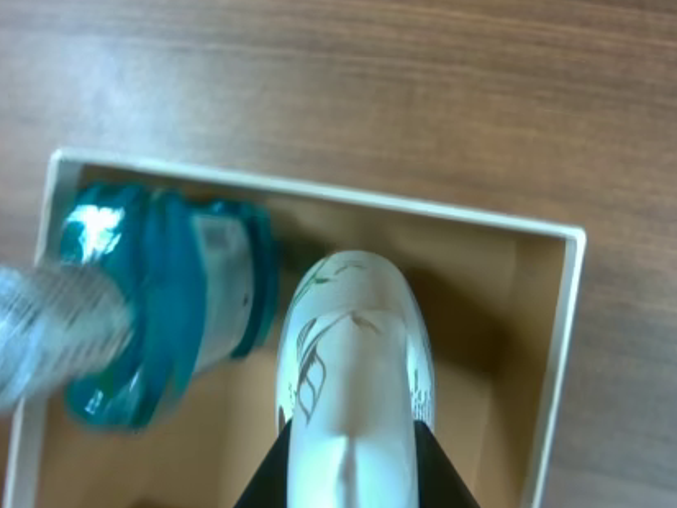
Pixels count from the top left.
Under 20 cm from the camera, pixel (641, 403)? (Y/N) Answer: N
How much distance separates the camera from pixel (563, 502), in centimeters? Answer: 26.9 cm
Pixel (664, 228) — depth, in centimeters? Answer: 25.6 cm
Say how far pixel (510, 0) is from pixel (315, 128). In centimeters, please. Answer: 11.9 cm
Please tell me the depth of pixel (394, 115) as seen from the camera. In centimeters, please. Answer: 27.4 cm
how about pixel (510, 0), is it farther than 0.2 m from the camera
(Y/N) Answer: Y
